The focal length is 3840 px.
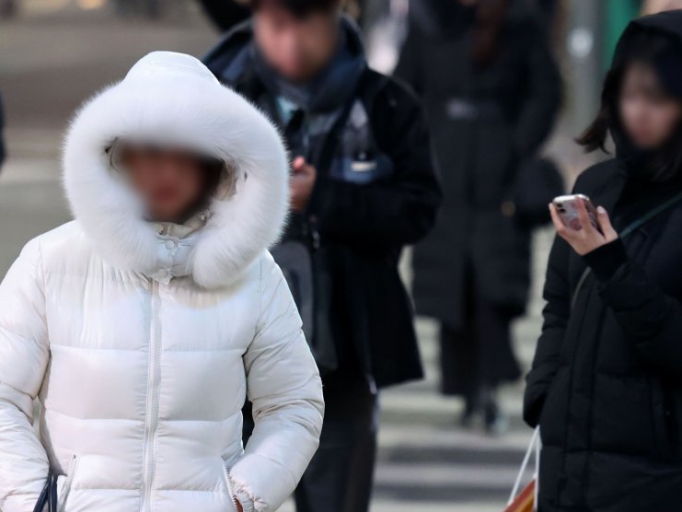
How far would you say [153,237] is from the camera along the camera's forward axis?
22.6ft

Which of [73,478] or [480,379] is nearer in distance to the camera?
[73,478]

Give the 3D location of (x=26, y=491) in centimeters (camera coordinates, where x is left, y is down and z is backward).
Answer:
(56, 42, -680)

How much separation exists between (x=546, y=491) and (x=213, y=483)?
141cm

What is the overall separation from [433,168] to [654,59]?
2292 millimetres

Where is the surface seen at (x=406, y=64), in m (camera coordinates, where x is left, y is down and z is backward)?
(-0.28, -0.81, -16.38)

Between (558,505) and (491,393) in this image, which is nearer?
(558,505)

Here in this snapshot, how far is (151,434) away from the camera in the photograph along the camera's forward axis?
6.87 meters

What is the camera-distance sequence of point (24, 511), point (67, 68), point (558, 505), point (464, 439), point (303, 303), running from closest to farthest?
point (24, 511) → point (558, 505) → point (303, 303) → point (464, 439) → point (67, 68)

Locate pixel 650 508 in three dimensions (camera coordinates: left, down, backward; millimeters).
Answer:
(-636, 520, -7914)

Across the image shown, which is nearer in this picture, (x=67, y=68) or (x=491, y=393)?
(x=491, y=393)

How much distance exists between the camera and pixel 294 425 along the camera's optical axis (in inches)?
287

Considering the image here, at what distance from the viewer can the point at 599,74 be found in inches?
1202

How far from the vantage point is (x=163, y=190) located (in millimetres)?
7083

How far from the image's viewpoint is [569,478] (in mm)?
8069

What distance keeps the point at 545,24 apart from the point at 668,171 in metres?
10.6

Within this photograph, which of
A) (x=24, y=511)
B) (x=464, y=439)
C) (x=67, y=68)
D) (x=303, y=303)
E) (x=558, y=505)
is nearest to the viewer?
(x=24, y=511)

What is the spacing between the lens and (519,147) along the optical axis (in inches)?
637

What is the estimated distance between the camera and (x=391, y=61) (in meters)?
31.6

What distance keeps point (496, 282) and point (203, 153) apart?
9198 mm

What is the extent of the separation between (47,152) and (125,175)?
2732cm

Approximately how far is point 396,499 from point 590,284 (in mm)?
6679

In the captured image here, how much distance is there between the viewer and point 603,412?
7999 millimetres
